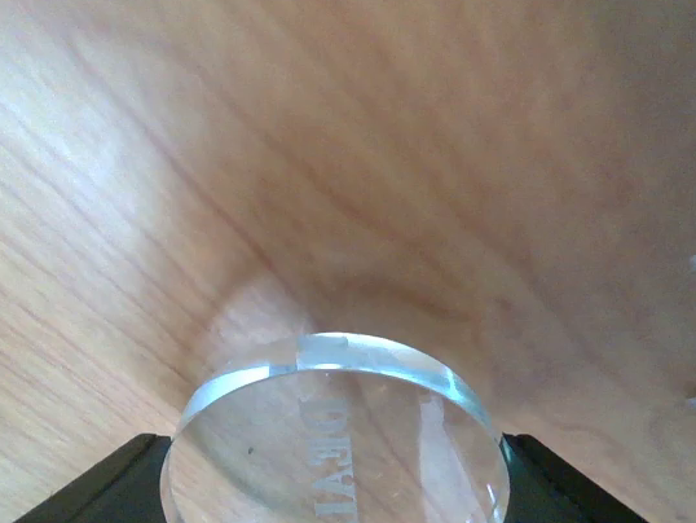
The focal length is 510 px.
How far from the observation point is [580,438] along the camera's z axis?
113 millimetres

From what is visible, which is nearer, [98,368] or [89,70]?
[89,70]

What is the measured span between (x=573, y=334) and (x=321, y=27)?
7.4 centimetres

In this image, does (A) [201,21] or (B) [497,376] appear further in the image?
(B) [497,376]

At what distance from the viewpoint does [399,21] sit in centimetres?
7.7

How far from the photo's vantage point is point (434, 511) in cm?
10.3

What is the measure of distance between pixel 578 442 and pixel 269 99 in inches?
3.87

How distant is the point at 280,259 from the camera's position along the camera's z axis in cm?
9.2

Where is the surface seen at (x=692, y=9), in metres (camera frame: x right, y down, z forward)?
(0.052, -0.038, 0.079)

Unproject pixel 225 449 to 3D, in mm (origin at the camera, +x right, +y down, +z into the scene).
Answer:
(-24, 37, 98)

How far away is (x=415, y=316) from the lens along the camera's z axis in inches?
3.87

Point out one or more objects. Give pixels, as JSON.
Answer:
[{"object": "clear round disc", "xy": [333, 467]}]

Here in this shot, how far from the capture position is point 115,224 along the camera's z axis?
8.7 cm

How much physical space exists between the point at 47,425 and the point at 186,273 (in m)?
0.050

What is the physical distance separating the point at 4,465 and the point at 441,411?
9.8cm

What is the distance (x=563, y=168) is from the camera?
0.088 meters

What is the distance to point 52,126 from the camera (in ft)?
0.263
